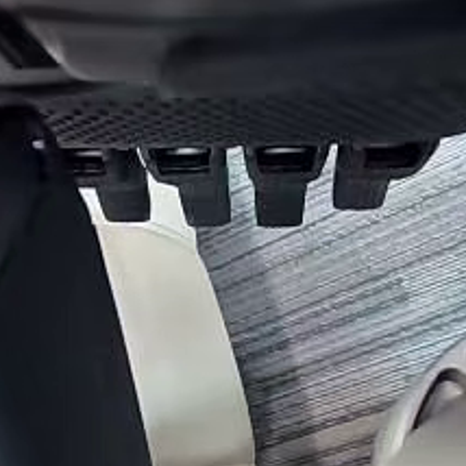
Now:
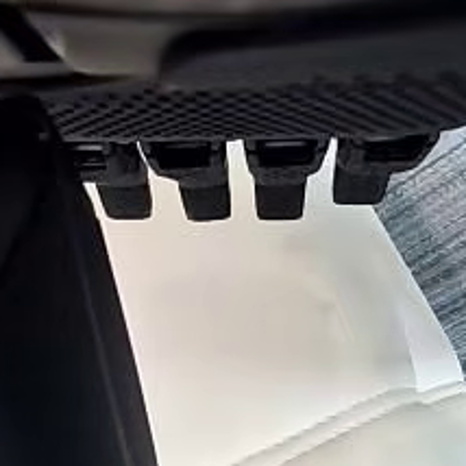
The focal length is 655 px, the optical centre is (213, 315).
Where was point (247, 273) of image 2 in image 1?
out of view
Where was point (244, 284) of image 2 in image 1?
out of view
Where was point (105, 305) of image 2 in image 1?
on the gripper
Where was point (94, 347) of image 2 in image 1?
on the gripper
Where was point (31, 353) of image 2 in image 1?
on the gripper
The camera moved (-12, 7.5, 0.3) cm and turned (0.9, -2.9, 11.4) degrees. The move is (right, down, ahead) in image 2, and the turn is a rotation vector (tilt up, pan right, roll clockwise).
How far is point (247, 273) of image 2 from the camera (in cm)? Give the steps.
Match in image 1: out of view, so can't triangulate
Depth ≈ 29.8 cm
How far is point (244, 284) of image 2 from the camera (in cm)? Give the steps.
Match in image 1: out of view, so can't triangulate
Depth ≈ 29.6 cm
